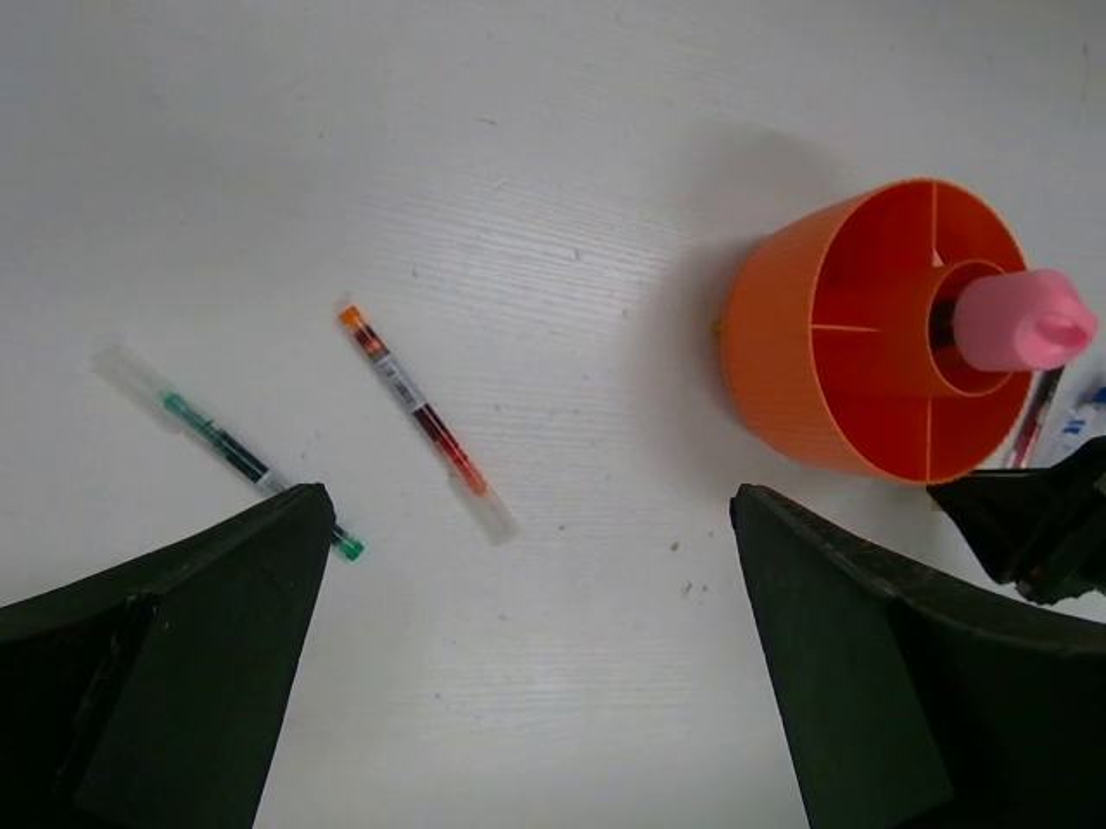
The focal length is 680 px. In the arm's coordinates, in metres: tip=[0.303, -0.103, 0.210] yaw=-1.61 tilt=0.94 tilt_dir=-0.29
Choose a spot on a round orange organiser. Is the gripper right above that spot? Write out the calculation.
Round orange organiser: pixel (835, 375)
Spot straight below the gripper: (417, 460)
Offset right in the picture ≈ 0.207 m
Offset up in the picture ≈ 0.042 m
Picture right, in the arm's axes = (cos(yaw), sin(yaw)) = (cos(-1.61), sin(-1.61)) = (-0.039, -0.999)
Picture up, in the arm's axes = (-sin(yaw), cos(yaw)) = (0.999, -0.039)
Move = offset right × picture right + offset up × picture up = 0.207 × (-0.039, -0.999) + 0.042 × (0.999, -0.039) = (0.034, -0.208) m
Goal = tip + move = (0.303, -0.103) + (0.034, -0.208) = (0.337, -0.311) m
Length of the move = √(0.034² + (-0.208)²) = 0.211 m
Lined up (within 0.02 m)? 0.211 ≥ 0.02, so no
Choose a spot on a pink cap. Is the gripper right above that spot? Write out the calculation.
Pink cap: pixel (1023, 320)
Spot straight below the gripper: (417, 460)
Offset right in the picture ≈ 0.216 m
Offset up in the picture ≈ 0.057 m
Picture right, in the arm's axes = (cos(yaw), sin(yaw)) = (cos(-1.61), sin(-1.61)) = (-0.039, -0.999)
Picture up, in the arm's axes = (-sin(yaw), cos(yaw)) = (0.999, -0.039)
Move = offset right × picture right + offset up × picture up = 0.216 × (-0.039, -0.999) + 0.057 × (0.999, -0.039) = (0.049, -0.218) m
Goal = tip + move = (0.303, -0.103) + (0.049, -0.218) = (0.352, -0.321) m
Length of the move = √(0.049² + (-0.218)²) = 0.223 m
Lined up (within 0.02 m)? 0.223 ≥ 0.02, so no
